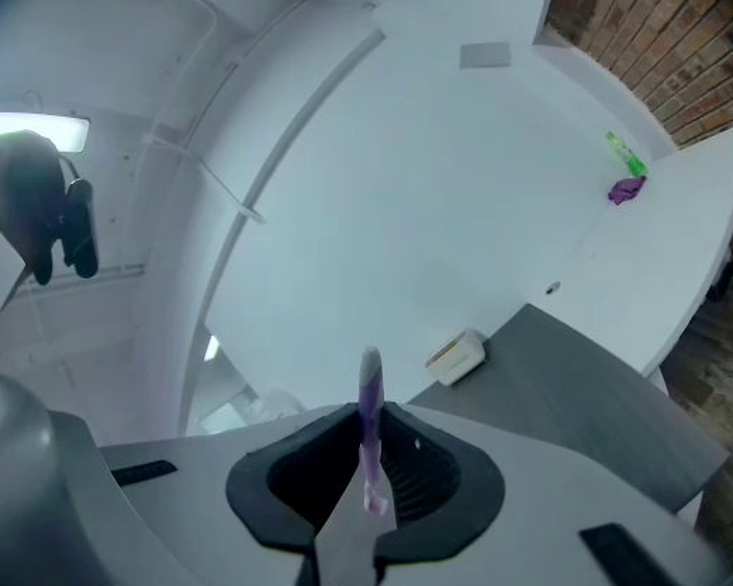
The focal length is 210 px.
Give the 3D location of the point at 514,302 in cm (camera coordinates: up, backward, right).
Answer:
(-3.1, -66.5, 52.4)

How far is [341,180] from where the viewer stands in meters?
0.816

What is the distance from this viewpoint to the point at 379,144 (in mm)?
741

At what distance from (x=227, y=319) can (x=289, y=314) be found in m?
0.540

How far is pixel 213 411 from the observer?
294.0 cm

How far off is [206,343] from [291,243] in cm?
131.1

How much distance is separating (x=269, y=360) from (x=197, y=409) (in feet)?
10.567

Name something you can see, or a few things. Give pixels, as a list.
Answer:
- toothbrush (370,416)

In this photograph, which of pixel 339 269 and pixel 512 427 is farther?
pixel 339 269

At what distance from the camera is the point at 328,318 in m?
0.927

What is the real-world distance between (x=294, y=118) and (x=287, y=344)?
3.611ft

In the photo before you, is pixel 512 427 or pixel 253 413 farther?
pixel 253 413

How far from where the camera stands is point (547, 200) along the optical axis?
0.571 meters

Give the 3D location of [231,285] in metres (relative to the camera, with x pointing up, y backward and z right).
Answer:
(0.047, -1.132, -0.798)

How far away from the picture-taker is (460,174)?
664mm

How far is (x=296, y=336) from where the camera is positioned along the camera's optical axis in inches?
39.67

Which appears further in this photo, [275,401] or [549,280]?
[275,401]

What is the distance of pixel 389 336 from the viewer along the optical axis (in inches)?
33.11
